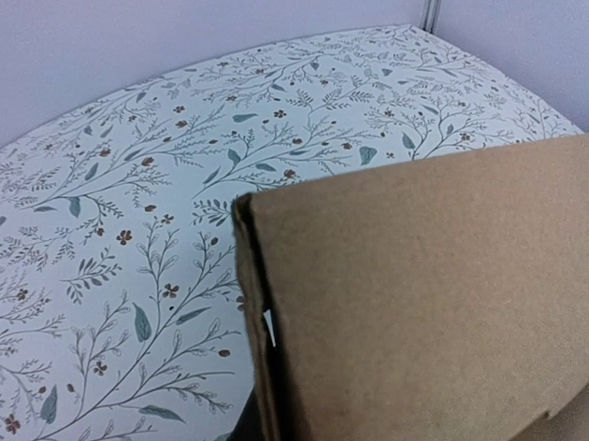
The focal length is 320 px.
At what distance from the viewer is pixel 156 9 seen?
39.6cm

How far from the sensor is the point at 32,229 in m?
0.28

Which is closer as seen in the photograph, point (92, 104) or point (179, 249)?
point (179, 249)

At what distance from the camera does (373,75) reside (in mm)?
462

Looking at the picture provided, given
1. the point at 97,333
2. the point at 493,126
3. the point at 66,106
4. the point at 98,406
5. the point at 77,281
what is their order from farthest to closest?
the point at 66,106, the point at 493,126, the point at 77,281, the point at 97,333, the point at 98,406

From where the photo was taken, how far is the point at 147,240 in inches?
10.63

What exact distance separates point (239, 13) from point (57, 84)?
0.34 metres

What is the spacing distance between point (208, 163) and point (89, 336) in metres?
0.21

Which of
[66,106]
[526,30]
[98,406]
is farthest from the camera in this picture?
[526,30]

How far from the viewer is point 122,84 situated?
455 millimetres

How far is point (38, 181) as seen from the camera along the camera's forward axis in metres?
0.32

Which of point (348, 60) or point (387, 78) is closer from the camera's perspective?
point (387, 78)

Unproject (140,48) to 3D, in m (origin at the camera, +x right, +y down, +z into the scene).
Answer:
(-0.253, -0.283, 0.429)

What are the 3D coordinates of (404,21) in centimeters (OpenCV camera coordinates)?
(27.2, -48.8, 64.6)

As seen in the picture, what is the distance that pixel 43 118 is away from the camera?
1.334 ft

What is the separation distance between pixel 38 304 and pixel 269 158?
0.918ft

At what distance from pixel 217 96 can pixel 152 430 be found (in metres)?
0.41

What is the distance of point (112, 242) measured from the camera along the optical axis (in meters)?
0.27

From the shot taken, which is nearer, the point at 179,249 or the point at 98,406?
the point at 98,406

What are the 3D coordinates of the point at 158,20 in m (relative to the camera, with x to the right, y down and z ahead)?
(-0.218, -0.322, 0.410)

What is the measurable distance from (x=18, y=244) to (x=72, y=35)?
0.32 metres

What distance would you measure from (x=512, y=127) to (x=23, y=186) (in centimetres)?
70.1

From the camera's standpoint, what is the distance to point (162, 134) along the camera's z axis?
14.48 inches
